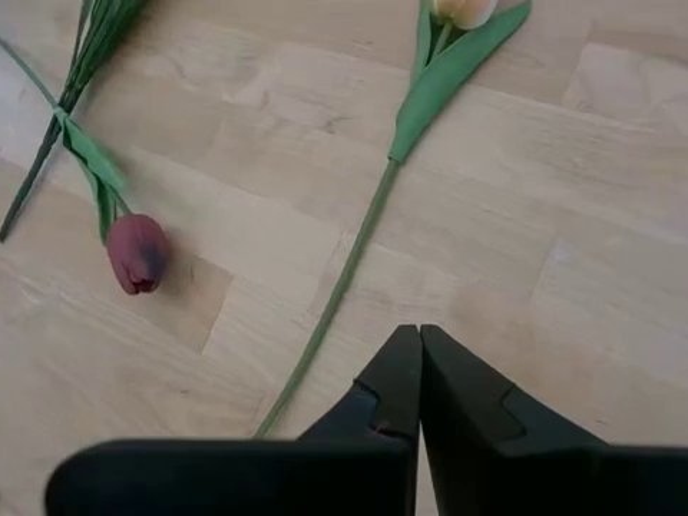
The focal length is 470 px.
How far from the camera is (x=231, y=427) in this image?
9.79 inches

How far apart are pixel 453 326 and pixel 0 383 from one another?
30.5 cm

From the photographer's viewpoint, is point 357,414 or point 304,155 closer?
point 357,414

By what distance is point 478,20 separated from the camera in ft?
0.72

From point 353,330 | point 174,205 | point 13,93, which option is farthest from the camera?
point 13,93

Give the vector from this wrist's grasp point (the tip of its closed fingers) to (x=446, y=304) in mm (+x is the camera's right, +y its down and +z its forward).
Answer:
(30, 3, 109)

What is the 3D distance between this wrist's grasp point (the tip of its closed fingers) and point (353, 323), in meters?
0.13

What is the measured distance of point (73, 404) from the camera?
0.29 meters

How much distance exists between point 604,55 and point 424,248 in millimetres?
125

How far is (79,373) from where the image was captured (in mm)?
297

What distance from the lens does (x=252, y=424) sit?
9.62 inches

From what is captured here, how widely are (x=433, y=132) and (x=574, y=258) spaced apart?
9.3 centimetres

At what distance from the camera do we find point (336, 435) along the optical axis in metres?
0.06

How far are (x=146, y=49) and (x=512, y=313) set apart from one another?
0.30 meters

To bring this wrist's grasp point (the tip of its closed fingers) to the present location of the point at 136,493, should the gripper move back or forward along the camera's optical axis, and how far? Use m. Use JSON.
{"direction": "back", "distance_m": 0.072}

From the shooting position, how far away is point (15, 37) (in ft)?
1.28

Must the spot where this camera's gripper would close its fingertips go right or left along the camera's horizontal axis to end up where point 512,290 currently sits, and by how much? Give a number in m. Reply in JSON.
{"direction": "right", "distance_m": 0.059}

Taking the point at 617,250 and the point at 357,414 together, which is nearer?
the point at 357,414

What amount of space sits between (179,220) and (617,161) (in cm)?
24.1

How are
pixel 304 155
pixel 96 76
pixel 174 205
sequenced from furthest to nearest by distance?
1. pixel 96 76
2. pixel 174 205
3. pixel 304 155

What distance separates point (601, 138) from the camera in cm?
20.4

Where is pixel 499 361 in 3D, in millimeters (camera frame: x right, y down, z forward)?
(70, 47, 203)

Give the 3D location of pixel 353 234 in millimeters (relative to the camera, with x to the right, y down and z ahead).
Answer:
(5, -12, 243)

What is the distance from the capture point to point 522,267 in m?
0.21

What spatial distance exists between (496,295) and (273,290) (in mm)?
118

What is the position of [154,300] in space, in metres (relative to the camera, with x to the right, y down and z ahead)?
(-0.113, 0.025, 0.286)

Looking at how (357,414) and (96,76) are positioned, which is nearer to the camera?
(357,414)
